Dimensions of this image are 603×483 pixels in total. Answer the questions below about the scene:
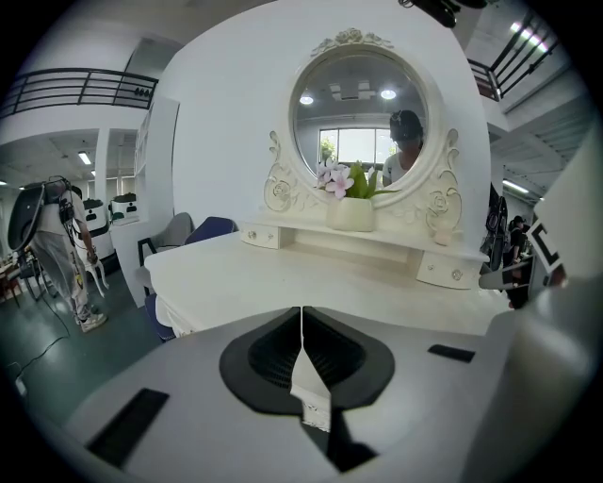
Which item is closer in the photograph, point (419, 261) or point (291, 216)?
point (419, 261)

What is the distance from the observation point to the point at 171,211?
3.464 ft

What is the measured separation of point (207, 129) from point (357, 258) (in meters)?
1.058

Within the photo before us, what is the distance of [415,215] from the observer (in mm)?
331

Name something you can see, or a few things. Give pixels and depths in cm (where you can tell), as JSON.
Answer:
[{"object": "round mirror", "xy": [363, 118]}, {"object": "matching small drawer", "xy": [261, 235], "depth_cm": 43.7}]

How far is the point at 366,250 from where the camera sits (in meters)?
0.413

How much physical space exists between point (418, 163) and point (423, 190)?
2.86 inches

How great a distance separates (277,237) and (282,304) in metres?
0.239

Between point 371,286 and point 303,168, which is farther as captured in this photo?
point 303,168

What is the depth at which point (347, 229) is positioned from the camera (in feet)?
1.056

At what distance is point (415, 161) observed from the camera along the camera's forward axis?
302mm

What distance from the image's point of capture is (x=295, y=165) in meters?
0.446

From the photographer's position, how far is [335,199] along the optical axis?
12.58 inches

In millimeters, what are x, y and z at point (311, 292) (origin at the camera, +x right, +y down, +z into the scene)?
(20, 95, 243)

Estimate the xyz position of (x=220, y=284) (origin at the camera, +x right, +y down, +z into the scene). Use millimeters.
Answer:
(-152, 86, 247)

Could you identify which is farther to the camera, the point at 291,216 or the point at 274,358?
the point at 291,216

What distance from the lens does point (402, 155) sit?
326 millimetres

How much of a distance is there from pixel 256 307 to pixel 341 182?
0.988 ft
